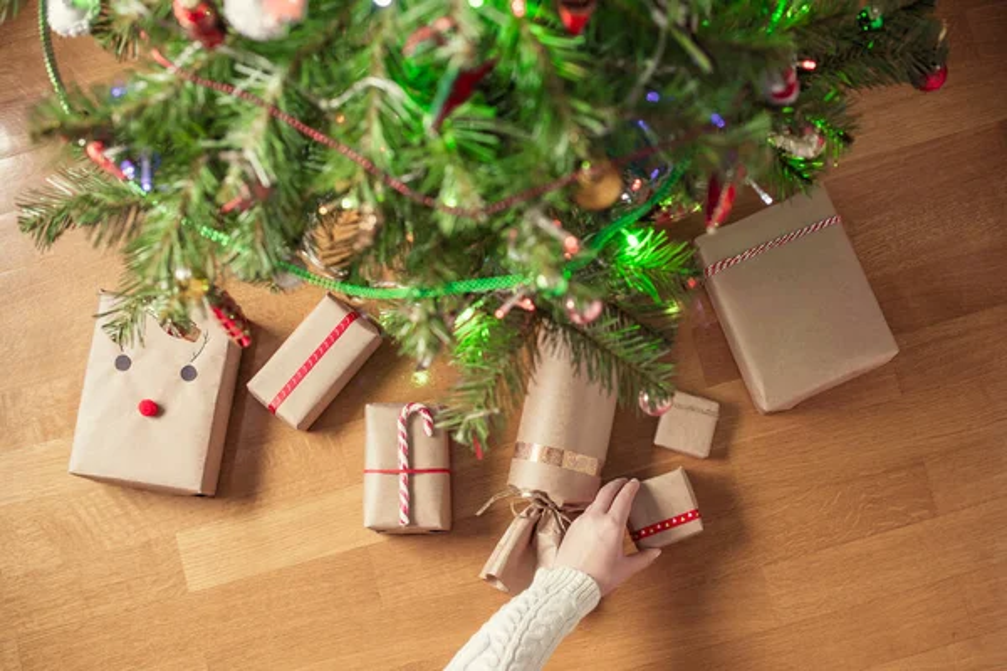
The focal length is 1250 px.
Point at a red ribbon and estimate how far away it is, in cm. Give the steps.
Pixel: (313, 361)
Edges: (269, 410), (354, 312)
Apparent span = √((354 − 269)² + (410 − 312)²) = 130 px
Actual span ≈ 15.0 cm
Depth = focal length × actual span ÷ apparent span = 1250 × 15.0 ÷ 130 = 144.2 cm
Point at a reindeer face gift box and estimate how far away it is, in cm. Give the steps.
Pixel: (156, 408)
Edges: (120, 483), (198, 316)
Apparent span = √((198 − 120)² + (483 − 316)²) = 184 px
Actual span ≈ 21.4 cm
Depth = focal length × actual span ÷ apparent span = 1250 × 21.4 ÷ 184 = 145.4 cm
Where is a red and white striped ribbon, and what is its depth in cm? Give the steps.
Pixel: (769, 245)
Edges: (704, 272), (841, 218)
Apparent span = √((841 − 704)² + (272 − 218)²) = 147 px
Actual span ≈ 16.8 cm
Depth = focal length × actual span ÷ apparent span = 1250 × 16.8 ÷ 147 = 142.9 cm
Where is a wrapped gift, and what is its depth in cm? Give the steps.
Pixel: (551, 467)
Edges: (514, 591), (568, 349)
Apparent span = √((568 − 514)² + (591 − 349)²) = 248 px
Actual span ≈ 28.1 cm
Depth = focal length × actual span ÷ apparent span = 1250 × 28.1 ÷ 248 = 141.6 cm
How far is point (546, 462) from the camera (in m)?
1.406
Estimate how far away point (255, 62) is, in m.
0.958
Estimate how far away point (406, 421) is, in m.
1.434
